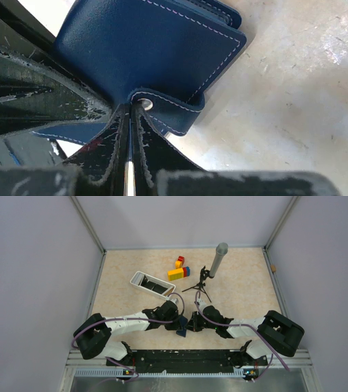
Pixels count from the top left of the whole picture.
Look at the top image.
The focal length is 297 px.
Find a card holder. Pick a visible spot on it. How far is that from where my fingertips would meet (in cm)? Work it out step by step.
Where the fingertips would meet: pixel (131, 111), depth ≈ 14.9 cm
Card holder: pixel (150, 34), depth ≈ 12.4 cm
Ahead = object depth - fingertip depth = 12.4 - 14.9 = -2.5 cm
Right of the fingertips ≈ 0.9 cm
Down from the fingertips ≈ -3.5 cm
Total distance = sqrt(ahead^2 + right^2 + down^2) = sqrt((-2.5)^2 + 0.9^2 + (-3.5)^2) = 4.4 cm
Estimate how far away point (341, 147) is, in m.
0.115
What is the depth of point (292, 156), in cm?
12.8
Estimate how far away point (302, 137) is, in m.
0.125
